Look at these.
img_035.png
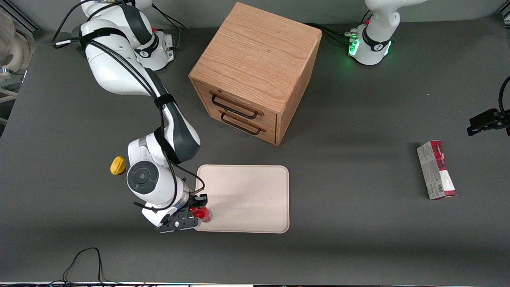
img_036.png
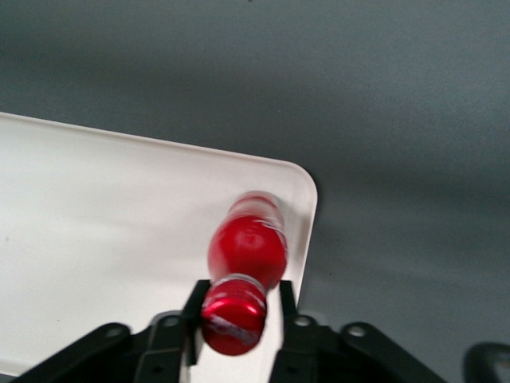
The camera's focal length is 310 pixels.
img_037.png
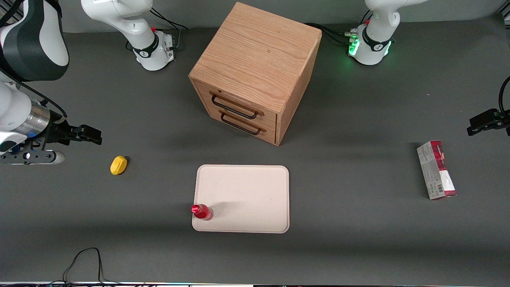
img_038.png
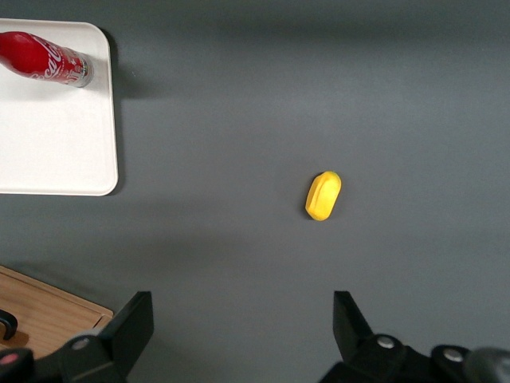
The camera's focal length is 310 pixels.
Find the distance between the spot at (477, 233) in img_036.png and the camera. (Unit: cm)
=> ~30 cm.
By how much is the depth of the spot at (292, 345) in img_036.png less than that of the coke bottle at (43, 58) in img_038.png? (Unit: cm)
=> 27 cm.
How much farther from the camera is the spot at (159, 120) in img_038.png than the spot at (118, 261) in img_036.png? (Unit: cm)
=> 19 cm.
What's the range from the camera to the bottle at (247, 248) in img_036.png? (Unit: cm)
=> ~18 cm.
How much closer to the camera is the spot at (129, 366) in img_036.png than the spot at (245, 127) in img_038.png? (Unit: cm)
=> 43 cm.
